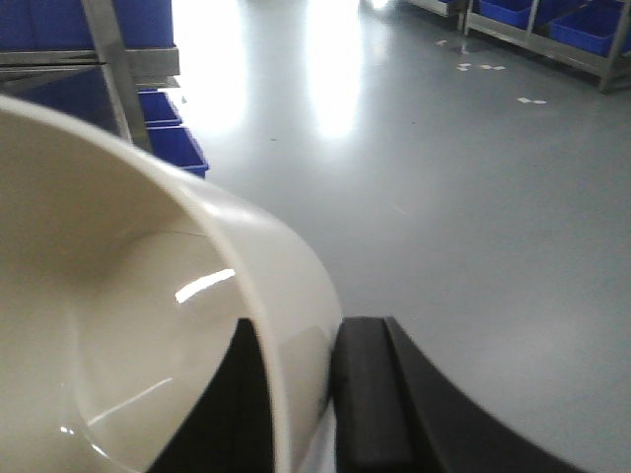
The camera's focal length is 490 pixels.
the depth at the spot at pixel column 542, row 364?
The depth is 128.0 centimeters.
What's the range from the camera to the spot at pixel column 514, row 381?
Roughly 124.2 centimeters from the viewpoint.
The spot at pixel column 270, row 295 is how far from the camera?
About 9.1 centimeters from the camera.
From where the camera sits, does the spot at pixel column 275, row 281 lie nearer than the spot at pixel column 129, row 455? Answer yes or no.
yes
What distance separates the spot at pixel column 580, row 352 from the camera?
It's 130.6 centimeters away.
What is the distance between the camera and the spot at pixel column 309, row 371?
About 9.1 centimeters.
